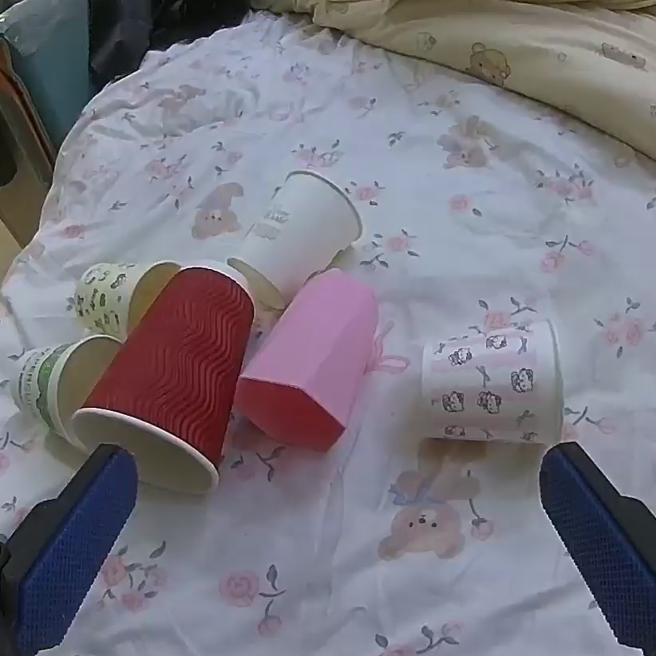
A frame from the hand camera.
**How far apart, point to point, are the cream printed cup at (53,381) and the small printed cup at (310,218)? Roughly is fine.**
Roughly 19 centimeters.

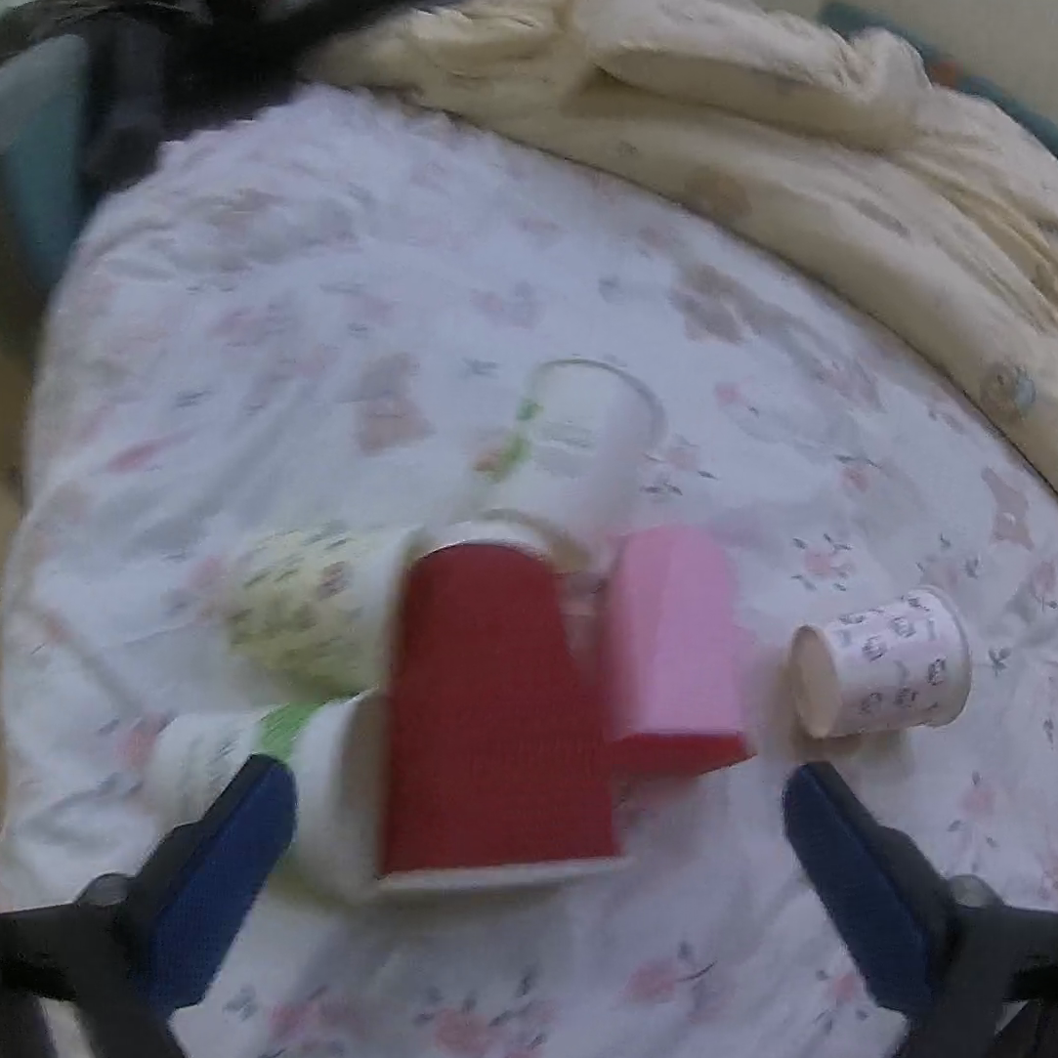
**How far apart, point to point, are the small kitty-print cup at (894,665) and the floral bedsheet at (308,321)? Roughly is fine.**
Roughly 37 centimeters.

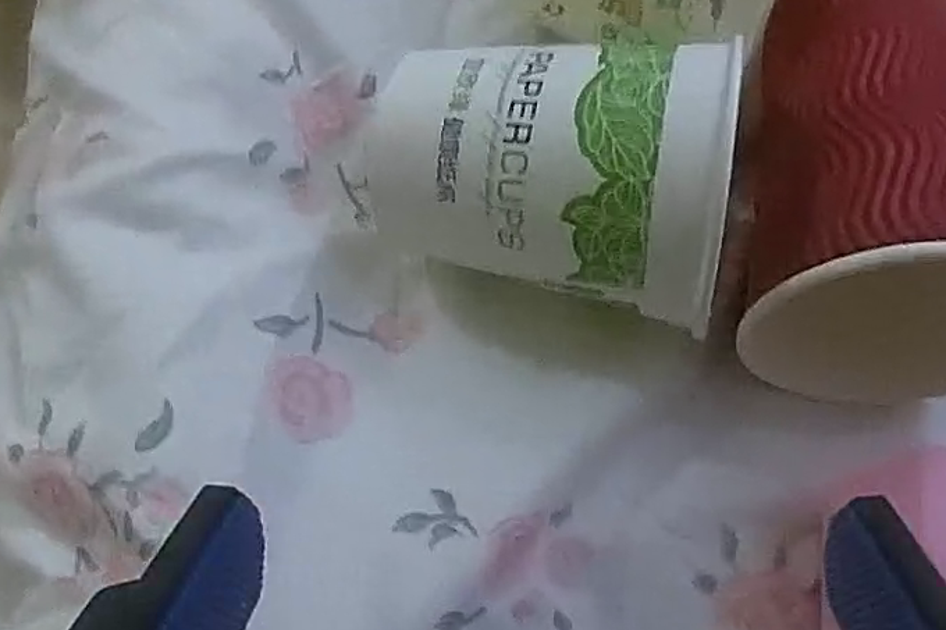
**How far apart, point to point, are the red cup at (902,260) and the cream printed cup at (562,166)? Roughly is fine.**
Roughly 7 centimeters.

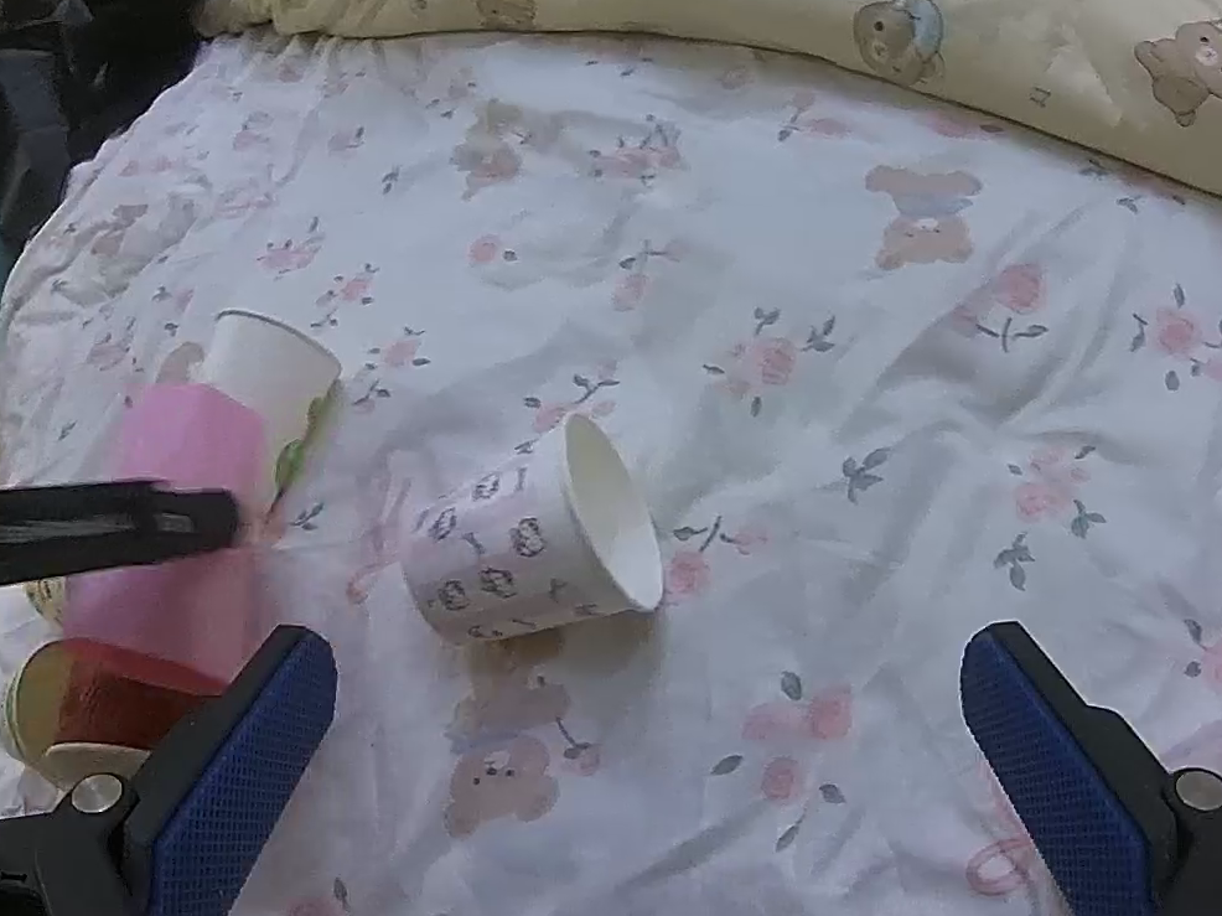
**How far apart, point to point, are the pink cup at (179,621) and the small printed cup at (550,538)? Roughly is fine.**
Roughly 13 centimeters.

